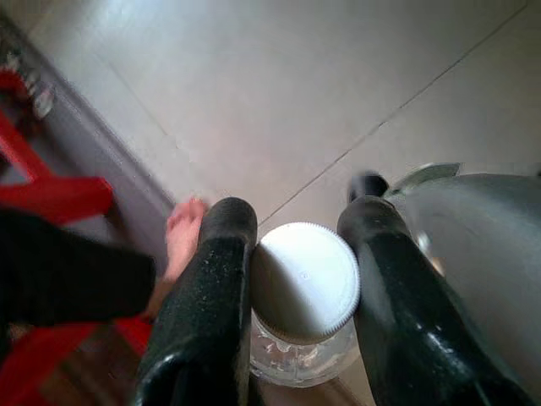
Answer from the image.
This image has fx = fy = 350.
I need to know which is nearer the camera, the floor at [279, 94] or the white-capped jar at [306, 283].
the white-capped jar
quick q: point [346, 42] under 10 inches from the cam?
no
What's the camera's distance to point [221, 192]? (Unit: inches)
roughly 26.9 inches
What's farther from the viewpoint: point [370, 227] or point [272, 43]?
point [272, 43]
does point [363, 123] exceed 37 inches in distance from the camera
no
